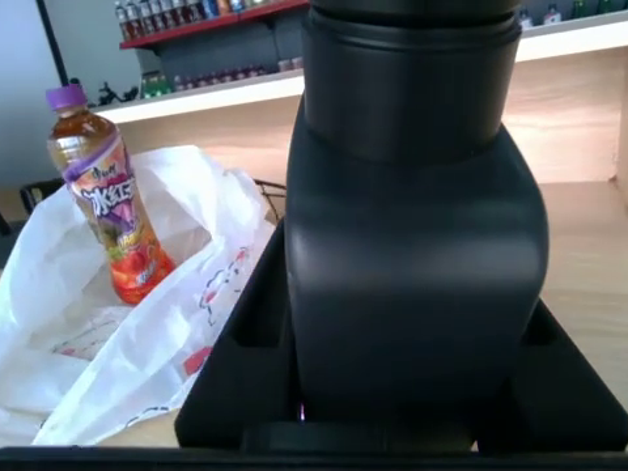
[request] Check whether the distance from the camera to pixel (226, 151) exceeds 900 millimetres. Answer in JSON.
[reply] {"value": false}
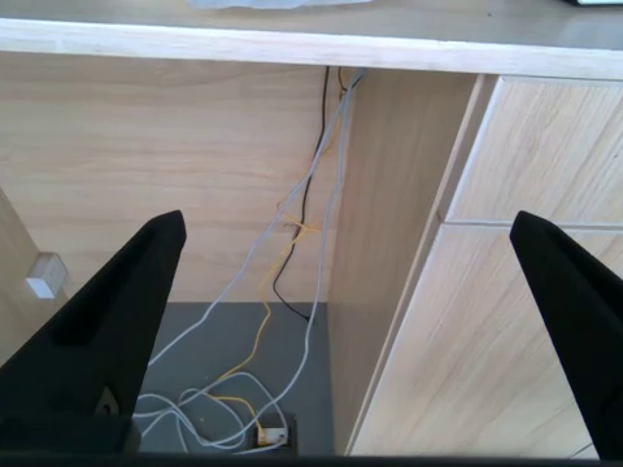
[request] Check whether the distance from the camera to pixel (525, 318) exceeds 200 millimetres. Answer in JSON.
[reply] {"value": true}
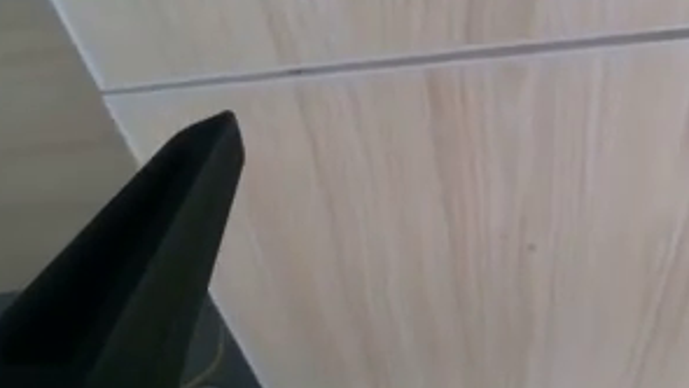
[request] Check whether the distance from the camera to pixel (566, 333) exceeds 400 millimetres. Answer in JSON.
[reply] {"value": true}
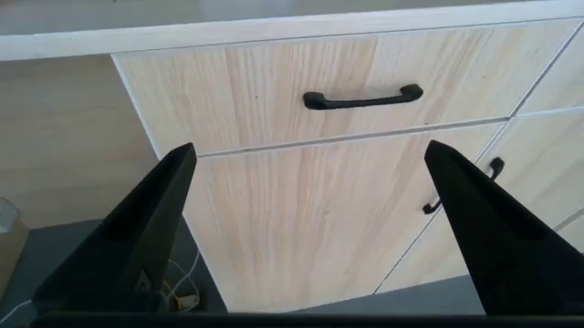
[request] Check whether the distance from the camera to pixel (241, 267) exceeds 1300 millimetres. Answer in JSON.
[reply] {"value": false}
